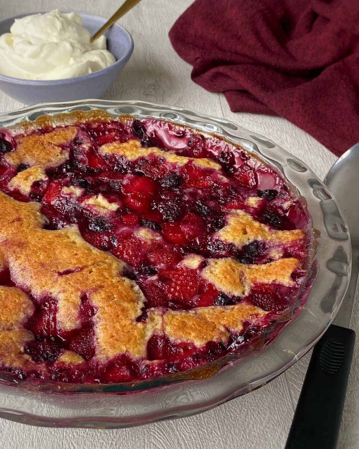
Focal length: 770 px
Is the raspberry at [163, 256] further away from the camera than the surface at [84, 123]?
nope
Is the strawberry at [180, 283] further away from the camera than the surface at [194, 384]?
yep
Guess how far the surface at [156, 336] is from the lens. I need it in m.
0.387 meters
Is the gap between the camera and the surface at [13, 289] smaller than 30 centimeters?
nope
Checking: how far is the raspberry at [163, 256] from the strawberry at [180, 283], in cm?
2.0 centimeters
